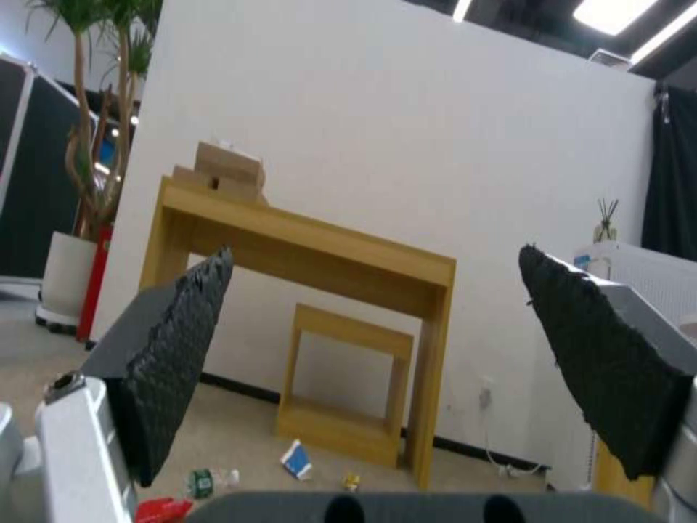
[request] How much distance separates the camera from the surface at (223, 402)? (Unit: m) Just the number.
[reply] 1.89
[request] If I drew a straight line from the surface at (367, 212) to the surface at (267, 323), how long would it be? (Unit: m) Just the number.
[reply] 0.82
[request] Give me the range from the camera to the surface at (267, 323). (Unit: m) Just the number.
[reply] 2.18
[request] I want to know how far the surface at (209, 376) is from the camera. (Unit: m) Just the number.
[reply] 2.10
